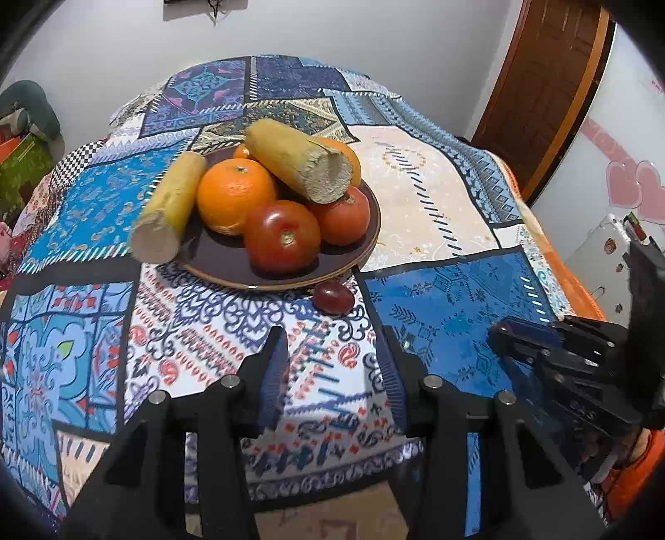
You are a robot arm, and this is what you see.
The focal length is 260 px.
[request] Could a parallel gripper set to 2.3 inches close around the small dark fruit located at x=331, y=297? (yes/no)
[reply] Yes
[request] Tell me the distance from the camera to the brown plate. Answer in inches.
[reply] ~6.6 inches
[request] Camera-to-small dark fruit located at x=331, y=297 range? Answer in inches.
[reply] ~6.2 inches
